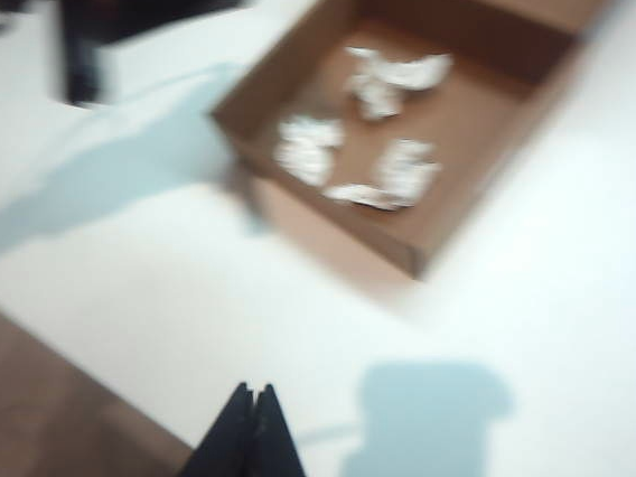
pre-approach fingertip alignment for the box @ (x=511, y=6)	Right 148 millimetres / up 14 millimetres.
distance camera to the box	360 millimetres.
